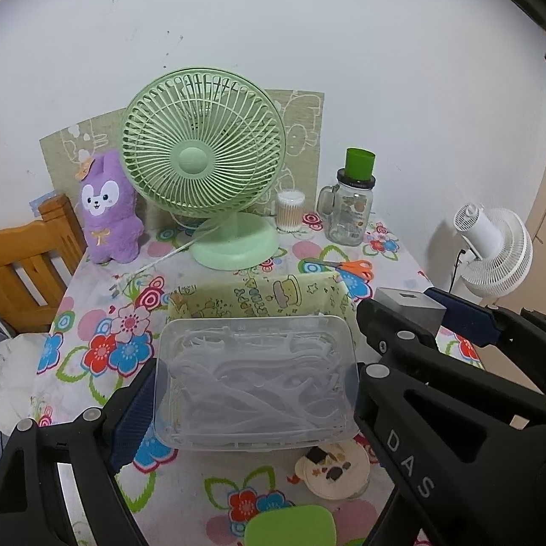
1. After a horizontal mirror of the image, is the cotton swab jar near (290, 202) found to the right or left of the purple plush?
left
2. If this photo were printed as a transparency, would the purple plush appear on the right or left when viewed face-up?
left
3. To photograph it on a seamless paper sweep, which of the cotton swab jar or the purple plush would need the shorter sheet?
the cotton swab jar
4. If a gripper can open just wide enough to grasp the purple plush, can it open wide enough to grasp the cotton swab jar?
yes
